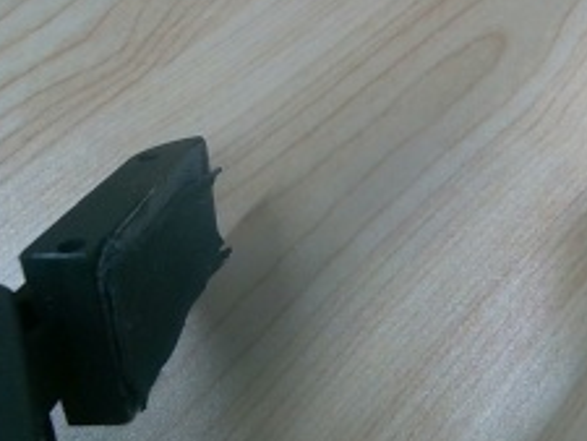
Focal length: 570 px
What depth would a depth sensor at the camera report for the spot at pixel x=45, y=181?
[1] 82 mm [2] 120 mm [3] 257 mm [4] 176 mm
[2] 120 mm
What's the depth to the spot at pixel x=275, y=45?
[1] 278 mm [2] 417 mm [3] 124 mm [4] 186 mm
[3] 124 mm
So how far away from us is the spot at pixel x=131, y=40 in this picture?
[1] 130 mm [2] 62 mm [3] 30 mm
[1] 130 mm
Need depth of the spot at pixel x=512, y=40 from the camera.
[1] 896 mm [2] 229 mm [3] 116 mm [4] 453 mm
[3] 116 mm
Tell me how far into the scene the spot at pixel x=262, y=384 sits, measured from the camera.
[1] 182 mm [2] 100 mm [3] 596 mm [4] 329 mm
[2] 100 mm
